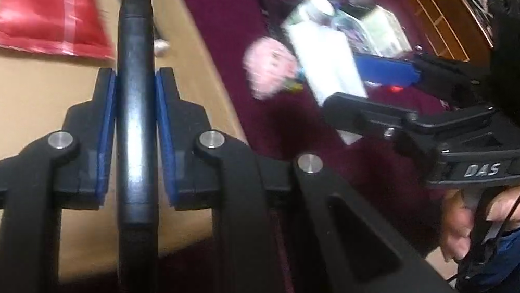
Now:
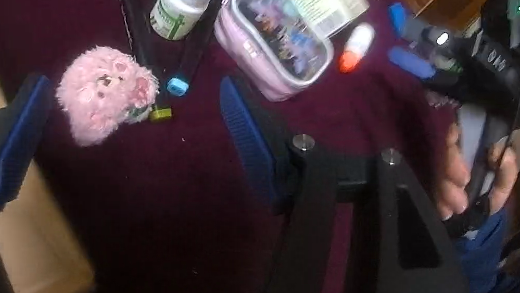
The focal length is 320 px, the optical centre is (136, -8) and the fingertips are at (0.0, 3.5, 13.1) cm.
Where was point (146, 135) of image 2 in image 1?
[288, 99]
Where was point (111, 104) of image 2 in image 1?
[277, 72]
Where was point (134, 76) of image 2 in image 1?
[287, 58]
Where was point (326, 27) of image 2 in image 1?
[386, 53]
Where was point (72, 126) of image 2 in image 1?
[254, 82]
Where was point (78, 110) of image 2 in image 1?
[259, 71]
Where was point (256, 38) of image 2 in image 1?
[348, 51]
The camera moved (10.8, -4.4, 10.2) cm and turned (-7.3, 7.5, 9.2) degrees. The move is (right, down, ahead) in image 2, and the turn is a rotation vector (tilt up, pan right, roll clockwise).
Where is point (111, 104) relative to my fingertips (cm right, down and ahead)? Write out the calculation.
Same point in image 1: (277, 72)
Lens distortion: too large to triangulate
Depth by eye ≈ 16.7 cm
Right of the camera ≈ -1.4 cm
Down from the camera ≈ 6.1 cm
Offset = (right, down, depth) - fingertips = (-1.4, 6.1, 16.7) - (0.0, 3.5, 13.1) = (-1.4, 2.6, 3.6) cm
Between the fingers? no
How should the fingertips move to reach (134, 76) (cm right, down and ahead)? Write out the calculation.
Same point in image 1: (287, 58)
Lens distortion: too large to triangulate
Depth by eye ≈ 18.2 cm
Right of the camera = (x - centre x) · depth / focal length = (134 - 136) · 18.2 / 320 = -0.1 cm
Down from the camera = (y - centre y) · depth / focal length = (76 - (-8)) · 18.2 / 320 = 4.8 cm
Offset = (right, down, depth) - fingertips = (-0.1, 4.8, 18.2) - (0.0, 3.5, 13.1) = (-0.1, 1.3, 5.1) cm
Between the fingers? no
